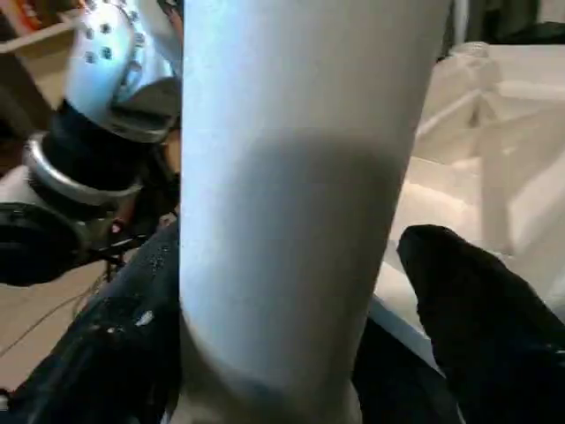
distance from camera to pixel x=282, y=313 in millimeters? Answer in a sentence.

Pixel x=282, y=313 has a depth from the camera of 63 millimetres.

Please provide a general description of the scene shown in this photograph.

A smooth, pale object stands upright in the foreground, with dark gripper fingers visible on either side of it. Behind it, a white and black robotic arm appears on the left, and a white structure with recessed areas appears on the right. The background is blurred and includes a light-coloured surface at the lower left.

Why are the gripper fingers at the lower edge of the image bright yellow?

The gripper fingers are black, not bright yellow.

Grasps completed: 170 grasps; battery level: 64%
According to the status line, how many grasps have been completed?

170 grasps

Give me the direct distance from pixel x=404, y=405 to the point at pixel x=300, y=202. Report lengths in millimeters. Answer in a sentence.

The vector from pixel x=404, y=405 to the point at pixel x=300, y=202 has a length of 175 millimetres.

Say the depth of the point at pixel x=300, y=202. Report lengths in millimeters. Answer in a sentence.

From the lens, the point at pixel x=300, y=202 is about 55 millimetres away.

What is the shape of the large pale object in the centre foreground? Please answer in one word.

Cylindrical

